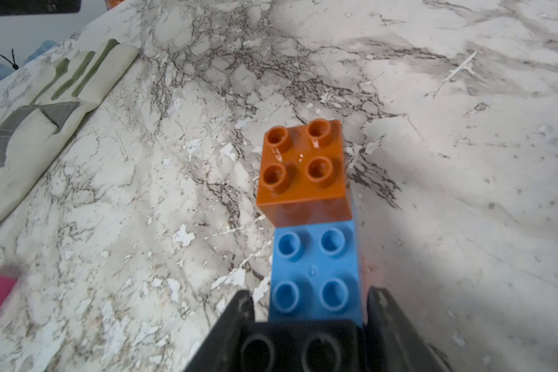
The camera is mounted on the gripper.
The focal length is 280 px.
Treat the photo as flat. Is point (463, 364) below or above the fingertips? Below
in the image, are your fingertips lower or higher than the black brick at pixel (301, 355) Higher
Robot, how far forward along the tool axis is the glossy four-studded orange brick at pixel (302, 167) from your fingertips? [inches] 0.6 inches
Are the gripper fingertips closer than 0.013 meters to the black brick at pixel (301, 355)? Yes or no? No
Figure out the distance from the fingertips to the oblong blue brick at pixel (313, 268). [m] 0.018 meters
